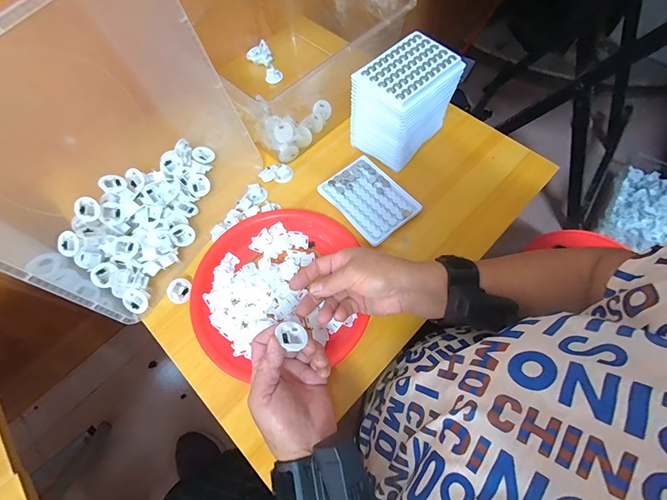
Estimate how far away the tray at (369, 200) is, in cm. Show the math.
Opposite edges: (340, 170), (398, 228)
Physical size ≈ 12.2 cm
Apparent size = √((398 - 340)² + (228 - 170)²) = 82 px
Focal length ≈ 330 px
Depth = focal length × physical size / apparent size = 330 × 12.2 / 82 = 49.1 cm
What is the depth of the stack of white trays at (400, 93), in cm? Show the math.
Opposite edges: (433, 39), (365, 153)
Physical size ≈ 19.6 cm
Apparent size = √((433 - 365)² + (153 - 39)²) = 133 px
Depth = focal length × physical size / apparent size = 330 × 19.6 / 133 = 48.6 cm
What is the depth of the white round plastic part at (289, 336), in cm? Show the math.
Opposite edges: (274, 334), (308, 334)
Physical size ≈ 3.4 cm
Apparent size = 308 - 274 = 34 px
Depth = focal length × physical size / apparent size = 330 × 3.4 / 34 = 33.0 cm
